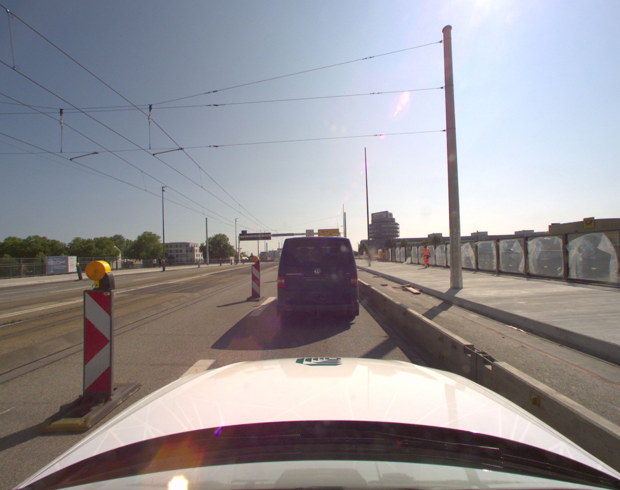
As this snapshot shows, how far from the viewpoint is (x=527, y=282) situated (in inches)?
409

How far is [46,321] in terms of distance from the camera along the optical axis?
6.06 metres

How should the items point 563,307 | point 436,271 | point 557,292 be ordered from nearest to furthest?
point 563,307, point 557,292, point 436,271

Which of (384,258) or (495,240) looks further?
(384,258)

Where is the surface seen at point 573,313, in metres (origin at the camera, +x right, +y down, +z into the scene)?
(5.54, 1.42, 5.69)

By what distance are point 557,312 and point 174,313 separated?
8.92 m

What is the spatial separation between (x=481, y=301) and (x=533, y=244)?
7.23m

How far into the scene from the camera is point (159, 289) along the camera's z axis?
37.8 feet

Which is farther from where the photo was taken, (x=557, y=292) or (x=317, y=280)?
(x=557, y=292)

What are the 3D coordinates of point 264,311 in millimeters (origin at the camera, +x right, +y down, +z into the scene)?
(-1249, 1779, 7468)

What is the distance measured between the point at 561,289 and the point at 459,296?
3.26m

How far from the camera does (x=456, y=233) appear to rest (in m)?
10.1

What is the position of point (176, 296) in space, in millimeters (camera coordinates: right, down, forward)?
(-4454, 1706, 9262)

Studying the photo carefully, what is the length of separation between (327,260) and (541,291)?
727 cm

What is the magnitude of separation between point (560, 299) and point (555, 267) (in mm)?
5511

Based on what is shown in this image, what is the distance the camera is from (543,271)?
11718mm

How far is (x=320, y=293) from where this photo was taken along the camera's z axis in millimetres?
5834

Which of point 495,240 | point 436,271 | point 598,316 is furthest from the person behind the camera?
point 436,271

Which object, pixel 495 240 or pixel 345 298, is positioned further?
pixel 495 240

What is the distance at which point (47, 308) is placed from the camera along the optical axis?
7566 mm

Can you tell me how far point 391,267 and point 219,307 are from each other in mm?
18212

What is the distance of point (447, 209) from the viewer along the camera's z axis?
1026cm

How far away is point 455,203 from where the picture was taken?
1016cm
